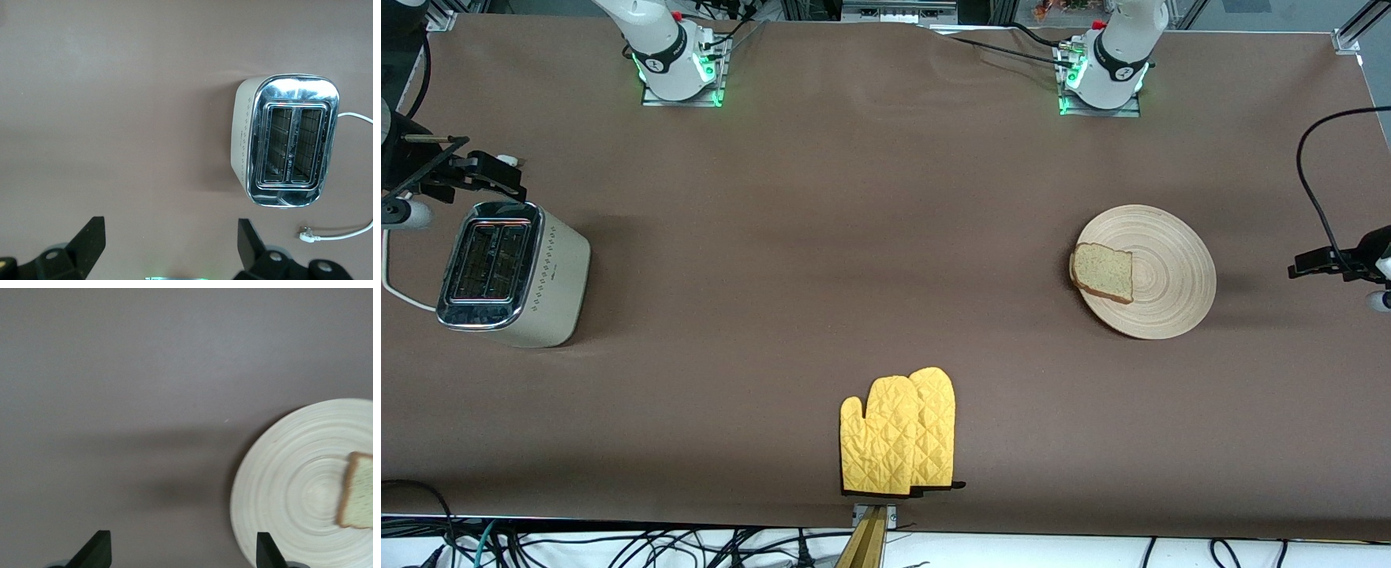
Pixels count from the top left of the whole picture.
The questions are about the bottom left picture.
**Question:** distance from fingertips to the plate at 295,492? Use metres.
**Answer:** Around 0.258 m, I'd say.

